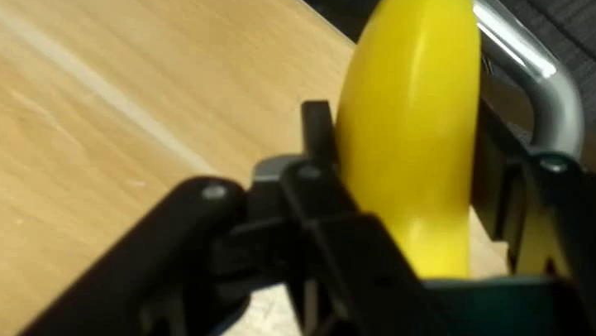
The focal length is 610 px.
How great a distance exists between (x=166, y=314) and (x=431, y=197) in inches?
2.87

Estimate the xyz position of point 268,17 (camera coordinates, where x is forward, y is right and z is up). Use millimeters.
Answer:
(211, -10, 53)

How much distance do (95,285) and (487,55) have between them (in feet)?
0.761

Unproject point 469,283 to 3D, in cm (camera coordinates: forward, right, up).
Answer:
(9.6, 2.7, -1.8)

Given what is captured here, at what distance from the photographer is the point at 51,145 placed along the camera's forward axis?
0.206 m

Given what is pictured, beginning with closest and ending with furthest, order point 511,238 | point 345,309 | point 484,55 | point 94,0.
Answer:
point 345,309, point 511,238, point 94,0, point 484,55

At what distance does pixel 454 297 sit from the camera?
0.298ft

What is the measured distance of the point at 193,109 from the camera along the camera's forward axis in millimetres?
213

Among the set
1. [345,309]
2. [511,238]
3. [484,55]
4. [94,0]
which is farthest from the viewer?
[484,55]

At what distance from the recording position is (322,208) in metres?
0.109

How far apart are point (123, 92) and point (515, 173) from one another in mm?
132

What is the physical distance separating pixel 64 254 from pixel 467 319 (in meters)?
0.168

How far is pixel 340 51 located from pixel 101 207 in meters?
0.102

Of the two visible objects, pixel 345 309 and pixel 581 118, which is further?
pixel 581 118

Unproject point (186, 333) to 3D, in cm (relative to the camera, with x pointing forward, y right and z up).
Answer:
(10.4, -1.9, -2.7)

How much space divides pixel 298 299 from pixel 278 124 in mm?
108

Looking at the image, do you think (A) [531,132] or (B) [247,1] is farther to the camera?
(A) [531,132]

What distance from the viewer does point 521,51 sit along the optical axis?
27.5 cm

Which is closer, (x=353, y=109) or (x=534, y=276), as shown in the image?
(x=534, y=276)

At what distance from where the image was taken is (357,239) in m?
0.096

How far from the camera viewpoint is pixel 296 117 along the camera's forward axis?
0.734ft

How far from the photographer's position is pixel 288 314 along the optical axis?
0.809 feet

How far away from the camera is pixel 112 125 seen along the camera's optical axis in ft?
0.683
